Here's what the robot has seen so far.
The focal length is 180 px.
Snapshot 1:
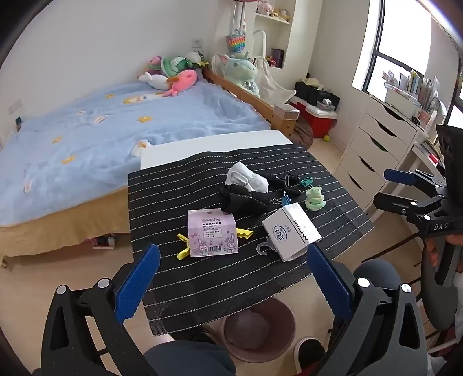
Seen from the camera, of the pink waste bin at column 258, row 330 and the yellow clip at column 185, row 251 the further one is the pink waste bin.
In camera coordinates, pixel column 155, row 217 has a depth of 26.1 centimeters.
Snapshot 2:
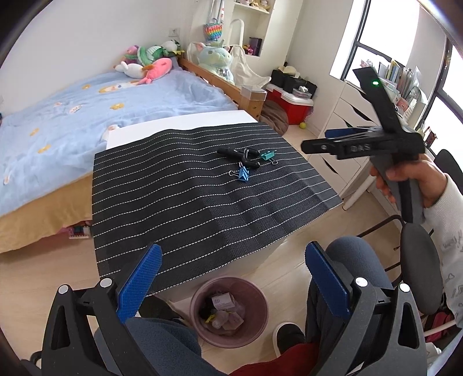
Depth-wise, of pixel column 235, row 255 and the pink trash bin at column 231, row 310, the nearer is pixel column 235, row 255.
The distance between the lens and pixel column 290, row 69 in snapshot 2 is 136.2 centimeters.
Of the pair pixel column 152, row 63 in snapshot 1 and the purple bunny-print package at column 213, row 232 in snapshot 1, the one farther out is pixel column 152, row 63 in snapshot 1.
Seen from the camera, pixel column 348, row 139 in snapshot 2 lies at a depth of 16.1 centimeters.
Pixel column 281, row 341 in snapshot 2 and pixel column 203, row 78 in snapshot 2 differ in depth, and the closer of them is pixel column 281, row 341 in snapshot 2.
